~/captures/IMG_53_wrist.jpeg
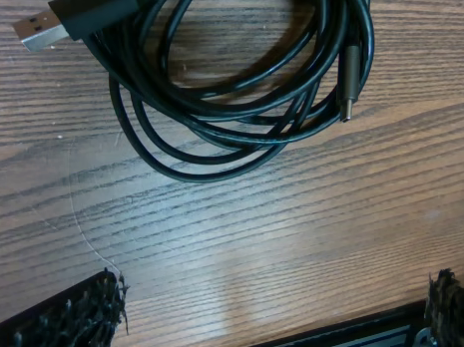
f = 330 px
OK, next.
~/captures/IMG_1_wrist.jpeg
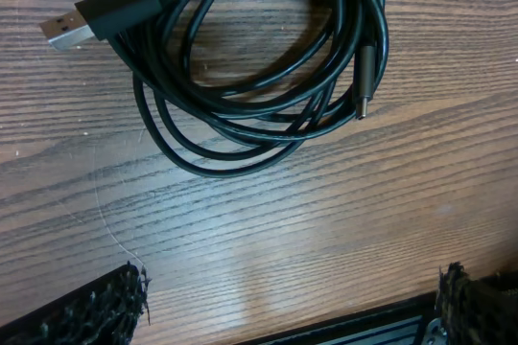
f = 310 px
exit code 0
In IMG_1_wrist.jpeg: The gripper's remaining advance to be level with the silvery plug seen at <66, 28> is 4.0 centimeters.
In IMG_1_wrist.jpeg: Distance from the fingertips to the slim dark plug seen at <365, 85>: 7.9 centimeters.
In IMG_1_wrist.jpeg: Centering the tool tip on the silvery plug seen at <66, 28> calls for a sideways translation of 7.4 centimeters to the left.
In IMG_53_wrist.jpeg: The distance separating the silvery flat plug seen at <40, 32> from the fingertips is 10.7 centimeters.
